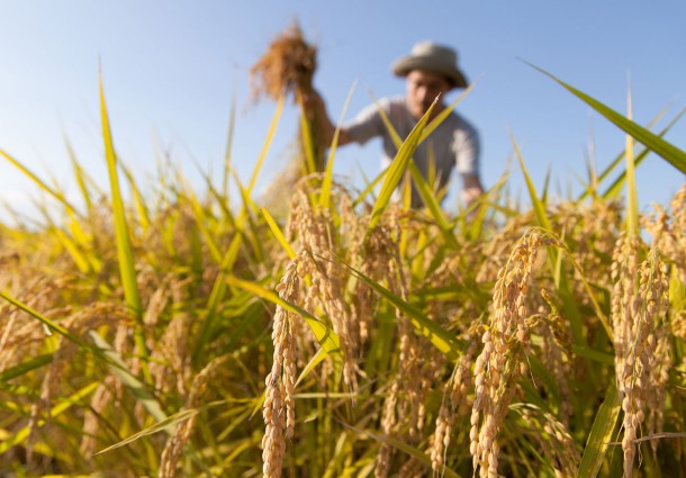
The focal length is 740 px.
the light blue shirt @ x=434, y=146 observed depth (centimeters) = 346
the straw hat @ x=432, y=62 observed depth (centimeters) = 342
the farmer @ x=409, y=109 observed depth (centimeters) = 360
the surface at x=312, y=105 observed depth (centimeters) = 238
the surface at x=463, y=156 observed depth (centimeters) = 328
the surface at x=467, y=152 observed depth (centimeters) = 328
